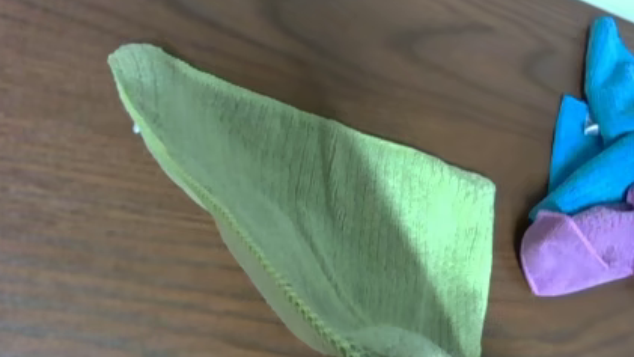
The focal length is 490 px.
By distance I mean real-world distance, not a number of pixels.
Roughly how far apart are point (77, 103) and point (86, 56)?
2.8 cm

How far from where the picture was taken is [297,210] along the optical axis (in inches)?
12.56

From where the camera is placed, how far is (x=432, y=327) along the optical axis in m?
0.337

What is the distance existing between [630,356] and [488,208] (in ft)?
0.693

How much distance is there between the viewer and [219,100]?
1.043 ft

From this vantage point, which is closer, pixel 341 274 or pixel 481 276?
pixel 341 274

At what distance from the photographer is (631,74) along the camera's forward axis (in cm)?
45.3

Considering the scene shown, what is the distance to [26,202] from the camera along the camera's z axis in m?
0.275

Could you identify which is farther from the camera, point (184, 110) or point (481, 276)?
point (481, 276)

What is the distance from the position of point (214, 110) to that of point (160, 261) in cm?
9.7

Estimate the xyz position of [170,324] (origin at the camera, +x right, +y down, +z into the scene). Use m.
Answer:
(-0.084, 0.085, 0.287)

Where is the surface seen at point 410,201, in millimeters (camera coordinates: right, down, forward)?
(69, 17, 354)

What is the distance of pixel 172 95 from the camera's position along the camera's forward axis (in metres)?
0.307

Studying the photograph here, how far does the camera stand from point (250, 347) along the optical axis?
11.83 inches

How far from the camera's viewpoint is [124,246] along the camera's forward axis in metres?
0.287

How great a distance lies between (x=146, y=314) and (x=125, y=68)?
142mm

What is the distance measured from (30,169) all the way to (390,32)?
25.8cm

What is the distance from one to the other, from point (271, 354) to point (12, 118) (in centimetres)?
19.7

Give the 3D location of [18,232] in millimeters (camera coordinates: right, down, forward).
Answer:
(-156, 29, 271)

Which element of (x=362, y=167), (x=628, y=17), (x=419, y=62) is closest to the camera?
(x=362, y=167)

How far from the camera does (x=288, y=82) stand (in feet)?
1.123

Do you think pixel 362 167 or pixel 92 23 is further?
pixel 362 167

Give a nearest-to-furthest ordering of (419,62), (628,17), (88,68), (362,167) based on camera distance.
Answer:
(88,68)
(362,167)
(419,62)
(628,17)
